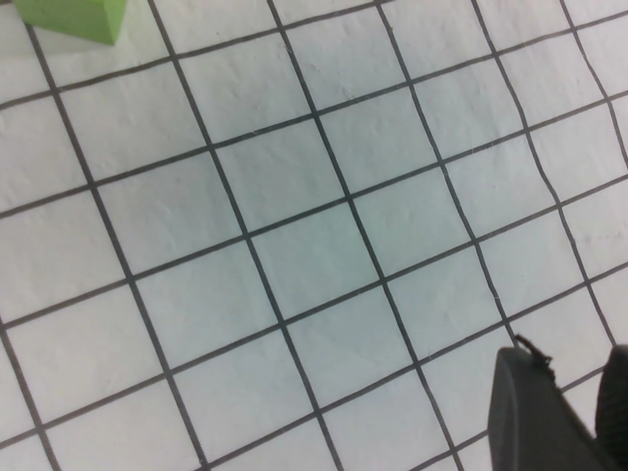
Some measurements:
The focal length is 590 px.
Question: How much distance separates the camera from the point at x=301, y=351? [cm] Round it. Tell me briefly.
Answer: I'd say 24 cm.

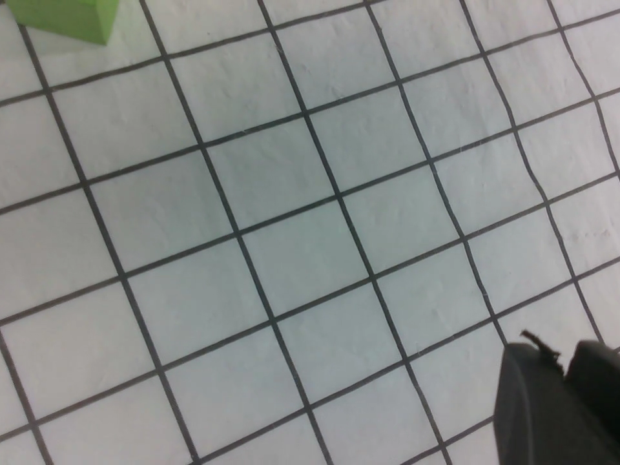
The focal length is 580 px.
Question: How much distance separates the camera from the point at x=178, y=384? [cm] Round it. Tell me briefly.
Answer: I'd say 23 cm.

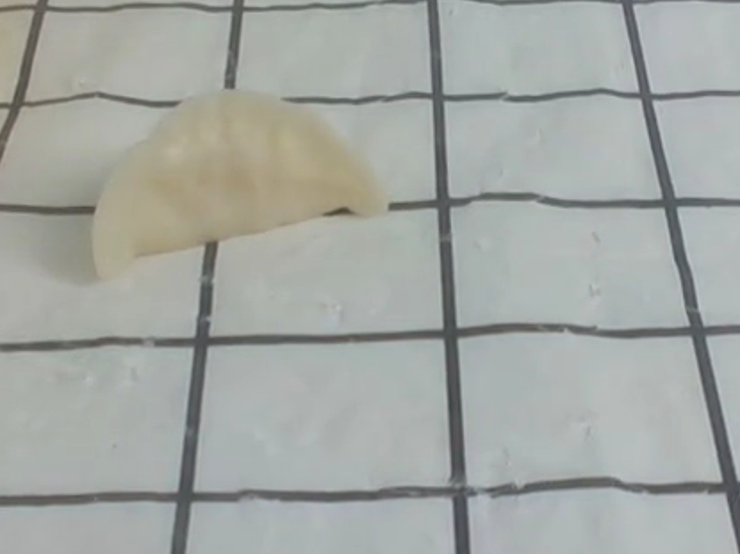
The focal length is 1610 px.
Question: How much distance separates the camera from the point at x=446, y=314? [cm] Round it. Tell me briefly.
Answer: I'd say 31 cm.

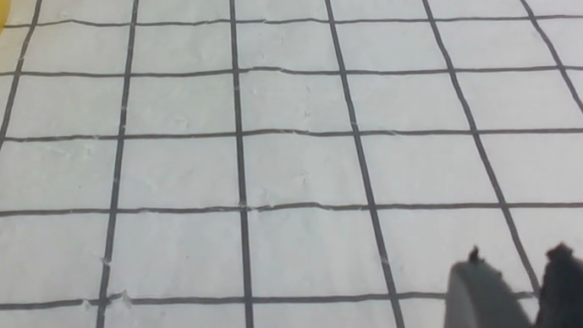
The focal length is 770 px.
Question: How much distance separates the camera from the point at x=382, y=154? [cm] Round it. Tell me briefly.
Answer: I'd say 30 cm.

